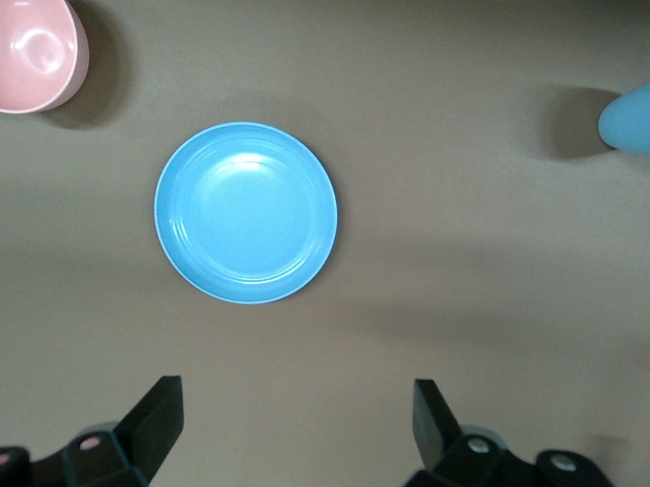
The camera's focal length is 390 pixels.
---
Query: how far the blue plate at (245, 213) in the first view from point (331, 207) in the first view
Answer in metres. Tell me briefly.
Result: Straight line: 0.097 m.
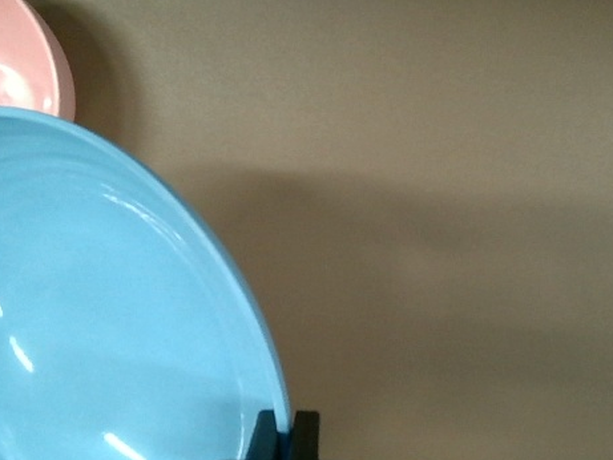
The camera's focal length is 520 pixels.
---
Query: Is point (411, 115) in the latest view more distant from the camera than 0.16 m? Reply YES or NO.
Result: YES
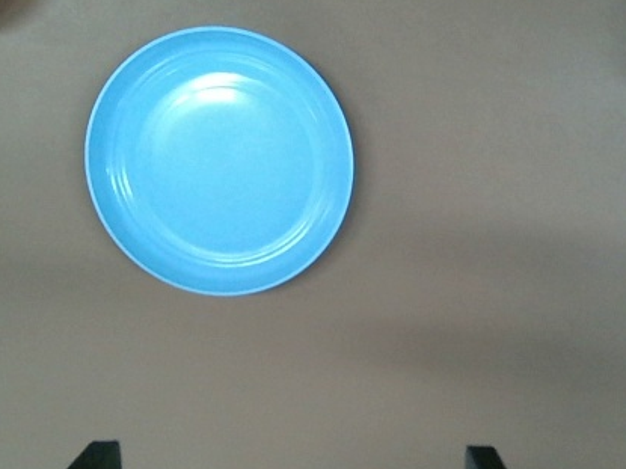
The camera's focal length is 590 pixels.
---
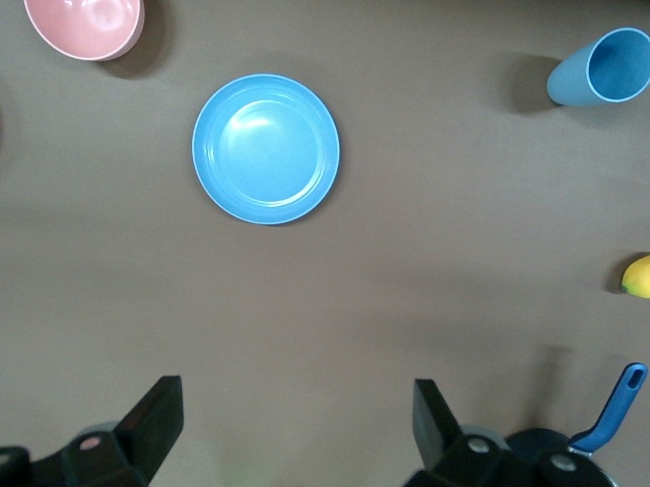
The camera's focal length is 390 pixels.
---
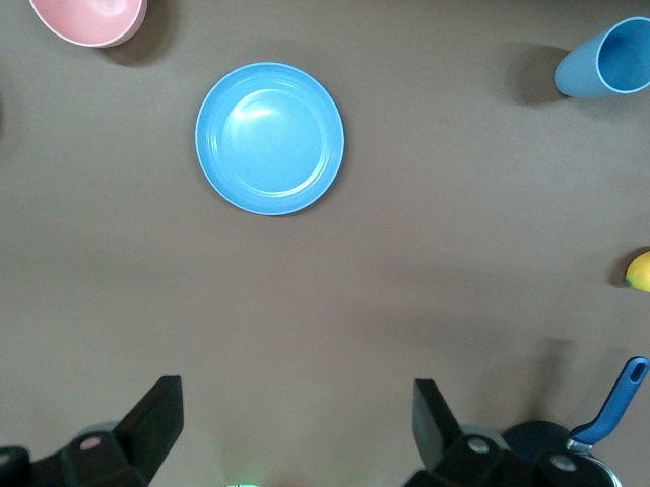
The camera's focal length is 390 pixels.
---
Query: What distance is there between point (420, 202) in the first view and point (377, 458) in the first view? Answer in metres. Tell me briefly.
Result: 0.340 m or so.
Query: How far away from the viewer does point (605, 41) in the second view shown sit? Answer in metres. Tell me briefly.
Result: Looks like 0.302 m.
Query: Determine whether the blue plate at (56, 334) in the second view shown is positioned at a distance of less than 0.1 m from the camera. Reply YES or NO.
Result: NO
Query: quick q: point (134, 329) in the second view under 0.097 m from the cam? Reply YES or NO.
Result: NO
